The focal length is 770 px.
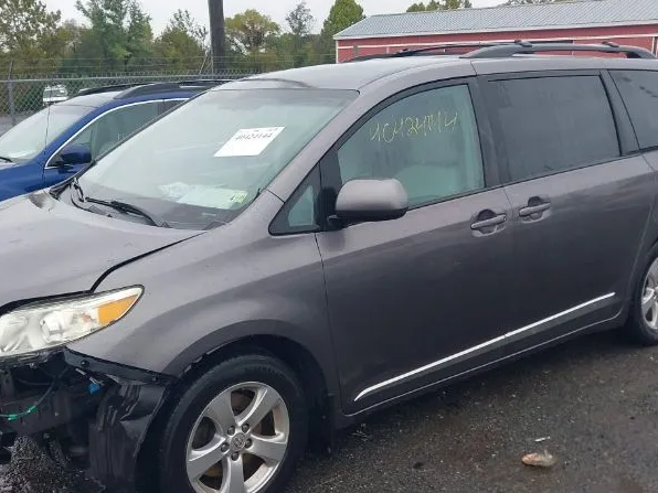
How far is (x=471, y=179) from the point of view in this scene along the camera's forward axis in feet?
12.5

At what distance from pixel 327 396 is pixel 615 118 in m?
2.54

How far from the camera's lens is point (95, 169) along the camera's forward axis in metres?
4.05

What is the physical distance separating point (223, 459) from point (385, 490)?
0.78m

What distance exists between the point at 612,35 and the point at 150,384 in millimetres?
35476

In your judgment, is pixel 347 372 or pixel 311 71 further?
pixel 311 71

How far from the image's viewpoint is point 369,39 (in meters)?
40.5

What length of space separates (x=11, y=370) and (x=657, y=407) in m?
3.26

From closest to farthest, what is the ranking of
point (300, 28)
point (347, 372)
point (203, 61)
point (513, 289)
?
point (347, 372) → point (513, 289) → point (203, 61) → point (300, 28)

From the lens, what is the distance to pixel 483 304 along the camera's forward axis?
377cm

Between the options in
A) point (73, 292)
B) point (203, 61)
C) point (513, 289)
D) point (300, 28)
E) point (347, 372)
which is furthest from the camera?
point (300, 28)

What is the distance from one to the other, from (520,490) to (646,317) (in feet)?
6.72

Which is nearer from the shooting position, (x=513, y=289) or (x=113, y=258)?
(x=113, y=258)

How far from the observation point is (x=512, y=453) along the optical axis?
12.0ft

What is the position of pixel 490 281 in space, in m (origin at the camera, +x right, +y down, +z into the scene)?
(0.78, 0.17, 3.77)

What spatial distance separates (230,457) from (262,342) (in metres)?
0.47

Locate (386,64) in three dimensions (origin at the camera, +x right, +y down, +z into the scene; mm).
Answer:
(296, -937, 4004)

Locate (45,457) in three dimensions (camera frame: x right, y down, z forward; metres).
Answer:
(-1.35, 1.00, 3.57)

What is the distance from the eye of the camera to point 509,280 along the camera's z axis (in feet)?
12.7

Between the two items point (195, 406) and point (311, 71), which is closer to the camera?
point (195, 406)

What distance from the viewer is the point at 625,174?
4472mm

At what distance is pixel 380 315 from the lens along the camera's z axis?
3.37 m

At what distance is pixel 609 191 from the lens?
14.3ft
